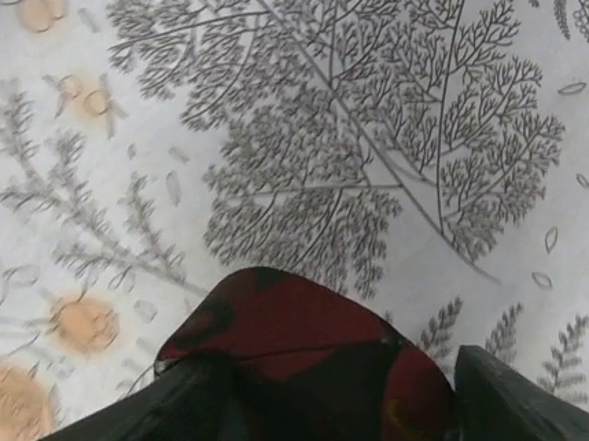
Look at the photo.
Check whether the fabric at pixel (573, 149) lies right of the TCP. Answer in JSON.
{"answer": true}
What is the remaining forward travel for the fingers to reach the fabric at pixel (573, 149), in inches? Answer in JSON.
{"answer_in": 2.1}
